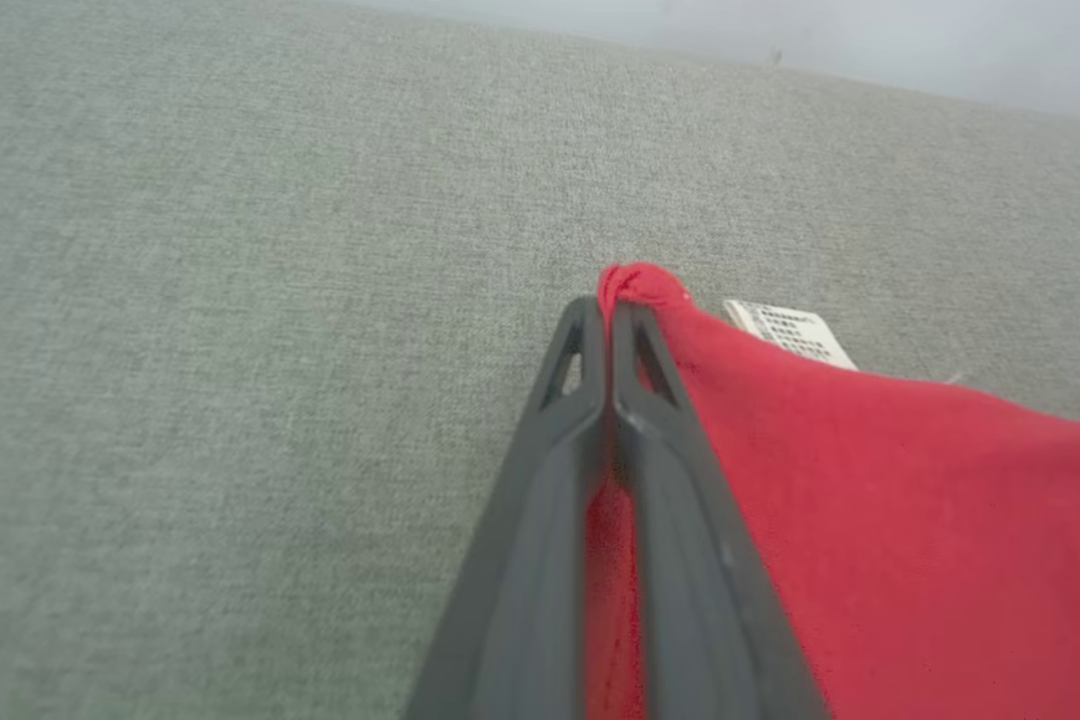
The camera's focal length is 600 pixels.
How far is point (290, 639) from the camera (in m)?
0.099
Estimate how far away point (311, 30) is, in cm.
19.9
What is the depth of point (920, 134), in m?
0.249
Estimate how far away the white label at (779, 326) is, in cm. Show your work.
Actual size ≈ 3.2 cm
Edges: (726, 311), (839, 344)
Size in the image = √((839 − 726)² + (344 − 311)²) = 118 px
Depth = focal length × actual size ÷ size in the image = 600 × 3.2 ÷ 118 = 16.3 cm
